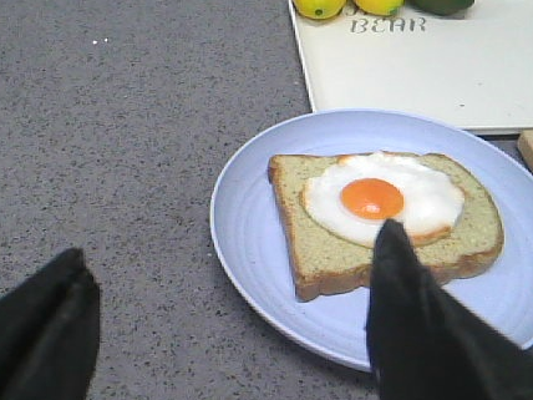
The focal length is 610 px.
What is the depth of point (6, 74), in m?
0.57
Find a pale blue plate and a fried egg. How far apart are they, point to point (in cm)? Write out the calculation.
Pale blue plate: at (523, 293), depth ≈ 37.7 cm
Fried egg: at (365, 190), depth ≈ 40.4 cm
Offset across the image ≈ 11.0 cm
Depth offset = 40.4 - 37.7 = 2.7 cm
Distance = √(offset across the image² + depth offset²) = √(11.0² + 2.7²) = 11.3 cm
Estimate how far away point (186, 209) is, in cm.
44.0
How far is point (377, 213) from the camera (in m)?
0.39
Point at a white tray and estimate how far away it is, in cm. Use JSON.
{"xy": [503, 67], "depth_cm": 58.0}
